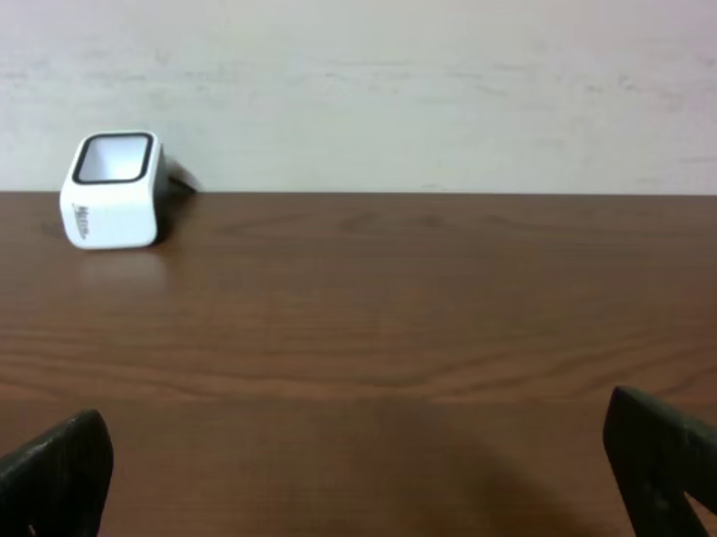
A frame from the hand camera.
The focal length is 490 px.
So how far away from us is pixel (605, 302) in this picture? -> Roughly 41.1 cm from the viewpoint.
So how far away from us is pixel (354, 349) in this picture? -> Roughly 35.7 cm from the viewpoint.
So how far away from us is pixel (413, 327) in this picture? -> Roughly 37.8 cm from the viewpoint.
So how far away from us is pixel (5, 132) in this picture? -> Roughly 56.3 cm from the viewpoint.
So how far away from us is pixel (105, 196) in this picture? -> Roughly 44.7 cm from the viewpoint.
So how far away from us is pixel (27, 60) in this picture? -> Roughly 52.1 cm from the viewpoint.
